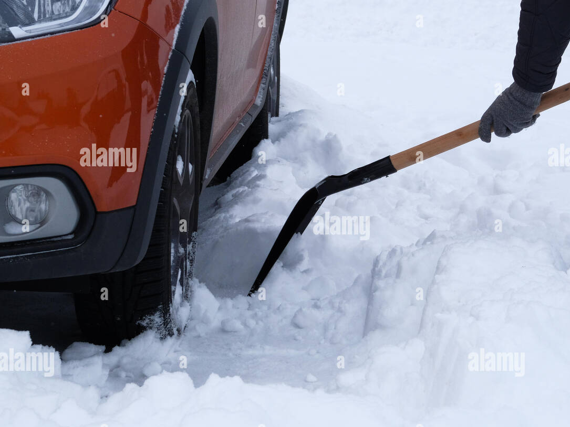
Query: Let's figure out how wide the gray knit glove is.
a: 61 centimeters b: 9 centimeters c: 33 centimeters d: 17 centimeters
Result: b
Query: Determine the length of the car tire at x=163, y=256.
a: 17 centimeters b: 53 centimeters c: 30 centimeters
Result: b
Query: how long the black shovel blade at x=314, y=204 is?
a: 28 centimeters b: 15 centimeters c: 50 centimeters
Result: c
